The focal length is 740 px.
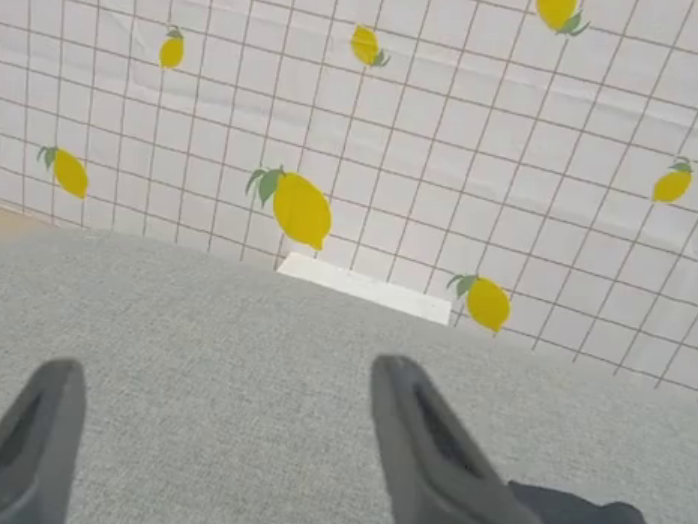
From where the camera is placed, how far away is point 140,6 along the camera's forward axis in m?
0.899

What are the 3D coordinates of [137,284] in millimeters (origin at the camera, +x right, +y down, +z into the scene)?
(-120, 11, 406)

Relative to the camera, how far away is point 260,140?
94.0cm

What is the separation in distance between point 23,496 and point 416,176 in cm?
86.1

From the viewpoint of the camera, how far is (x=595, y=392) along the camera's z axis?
1.373 feet

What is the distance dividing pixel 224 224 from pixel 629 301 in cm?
50.3

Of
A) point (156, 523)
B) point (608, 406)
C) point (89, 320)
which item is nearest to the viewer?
point (156, 523)

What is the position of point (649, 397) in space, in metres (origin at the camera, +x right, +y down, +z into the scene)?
(0.159, 0.074, 0.429)

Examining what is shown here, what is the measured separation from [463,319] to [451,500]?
890 millimetres

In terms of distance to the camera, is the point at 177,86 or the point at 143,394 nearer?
the point at 143,394

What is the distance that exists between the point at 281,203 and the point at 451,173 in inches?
8.33

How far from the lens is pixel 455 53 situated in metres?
0.866

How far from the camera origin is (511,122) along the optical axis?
2.897 ft

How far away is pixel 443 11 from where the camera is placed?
85.2cm

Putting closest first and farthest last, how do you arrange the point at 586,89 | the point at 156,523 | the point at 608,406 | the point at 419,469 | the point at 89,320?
the point at 419,469
the point at 156,523
the point at 89,320
the point at 608,406
the point at 586,89

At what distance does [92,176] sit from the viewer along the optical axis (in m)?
1.001

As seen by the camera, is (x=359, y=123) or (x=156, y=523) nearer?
(x=156, y=523)

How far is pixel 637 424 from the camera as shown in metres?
0.396

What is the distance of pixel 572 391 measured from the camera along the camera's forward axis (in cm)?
41.4

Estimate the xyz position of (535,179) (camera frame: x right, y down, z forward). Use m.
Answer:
(0.204, -0.093, 0.902)

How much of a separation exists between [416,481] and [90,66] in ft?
3.132

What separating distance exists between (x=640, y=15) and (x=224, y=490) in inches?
28.64
